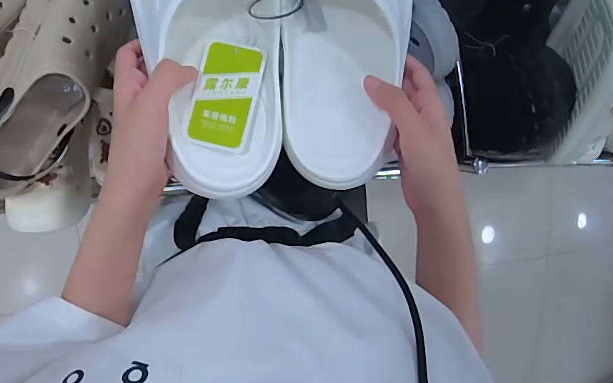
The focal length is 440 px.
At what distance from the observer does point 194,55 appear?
0.306 meters

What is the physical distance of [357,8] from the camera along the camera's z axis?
32.9 cm

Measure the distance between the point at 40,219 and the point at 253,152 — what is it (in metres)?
0.265

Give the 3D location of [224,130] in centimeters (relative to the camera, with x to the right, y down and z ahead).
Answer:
(-5.6, -4.2, 30.1)

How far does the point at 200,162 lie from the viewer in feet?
0.978

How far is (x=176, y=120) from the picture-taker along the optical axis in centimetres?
29.7

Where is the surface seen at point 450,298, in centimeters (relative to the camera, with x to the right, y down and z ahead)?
(11.5, 7.4, 31.8)

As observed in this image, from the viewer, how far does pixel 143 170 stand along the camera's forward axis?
0.900 feet

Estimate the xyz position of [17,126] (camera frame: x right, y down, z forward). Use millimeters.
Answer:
(-285, -74, 373)

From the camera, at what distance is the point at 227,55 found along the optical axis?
0.306 metres

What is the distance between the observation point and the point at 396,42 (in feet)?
0.976

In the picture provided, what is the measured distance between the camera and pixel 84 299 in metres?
0.289

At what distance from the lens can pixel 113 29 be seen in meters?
0.399
